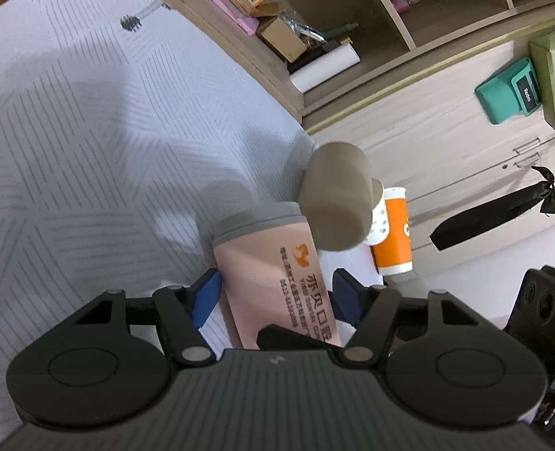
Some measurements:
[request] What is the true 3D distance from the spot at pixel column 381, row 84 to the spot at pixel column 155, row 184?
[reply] 55.0 centimetres.
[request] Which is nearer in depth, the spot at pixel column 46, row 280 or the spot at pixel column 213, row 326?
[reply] The spot at pixel column 46, row 280.
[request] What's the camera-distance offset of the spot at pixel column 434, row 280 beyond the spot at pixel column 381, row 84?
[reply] 82.0 centimetres.
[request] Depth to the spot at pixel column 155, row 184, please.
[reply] 15.5 centimetres.
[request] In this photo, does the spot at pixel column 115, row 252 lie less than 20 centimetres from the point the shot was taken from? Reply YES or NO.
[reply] YES.
